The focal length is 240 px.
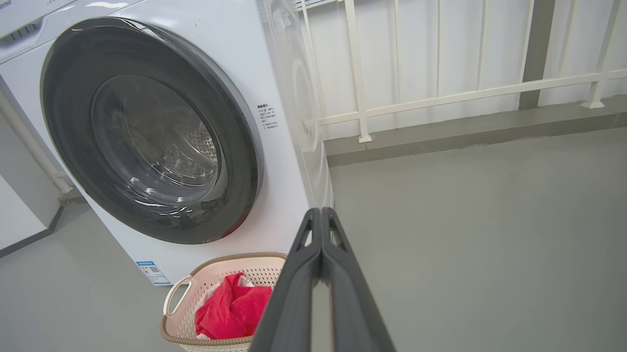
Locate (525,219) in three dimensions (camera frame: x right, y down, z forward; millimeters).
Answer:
(680, 73, 735)

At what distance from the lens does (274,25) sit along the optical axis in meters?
0.453

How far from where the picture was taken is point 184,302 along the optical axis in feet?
1.979

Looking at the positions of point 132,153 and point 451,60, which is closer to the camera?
point 132,153

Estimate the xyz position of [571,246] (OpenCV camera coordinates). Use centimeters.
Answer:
(70.3, 13.6, 60.9)

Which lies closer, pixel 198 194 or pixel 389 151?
pixel 198 194

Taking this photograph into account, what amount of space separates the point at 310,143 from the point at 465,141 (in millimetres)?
986

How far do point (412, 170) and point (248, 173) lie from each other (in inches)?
36.71

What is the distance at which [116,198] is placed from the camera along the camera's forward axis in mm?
590

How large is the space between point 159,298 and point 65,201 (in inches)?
66.99

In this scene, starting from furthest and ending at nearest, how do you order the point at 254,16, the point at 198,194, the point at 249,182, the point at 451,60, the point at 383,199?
the point at 451,60, the point at 383,199, the point at 198,194, the point at 249,182, the point at 254,16

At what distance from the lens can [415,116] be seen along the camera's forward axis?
4.696ft

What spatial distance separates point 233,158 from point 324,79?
1074mm

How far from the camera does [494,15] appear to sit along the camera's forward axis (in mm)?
1130

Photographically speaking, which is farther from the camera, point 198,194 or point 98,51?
point 198,194

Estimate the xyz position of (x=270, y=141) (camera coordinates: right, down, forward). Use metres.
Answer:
(-0.084, -0.111, 0.489)

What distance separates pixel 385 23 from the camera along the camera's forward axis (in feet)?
3.961

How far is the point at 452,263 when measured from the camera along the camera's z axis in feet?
2.174

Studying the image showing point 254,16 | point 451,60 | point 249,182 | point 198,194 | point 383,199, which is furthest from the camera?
point 451,60

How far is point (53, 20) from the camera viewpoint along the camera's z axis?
1.359ft

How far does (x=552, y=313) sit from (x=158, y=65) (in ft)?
3.031

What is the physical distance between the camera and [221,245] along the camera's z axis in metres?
0.664

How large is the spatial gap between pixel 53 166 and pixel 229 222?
209.2cm
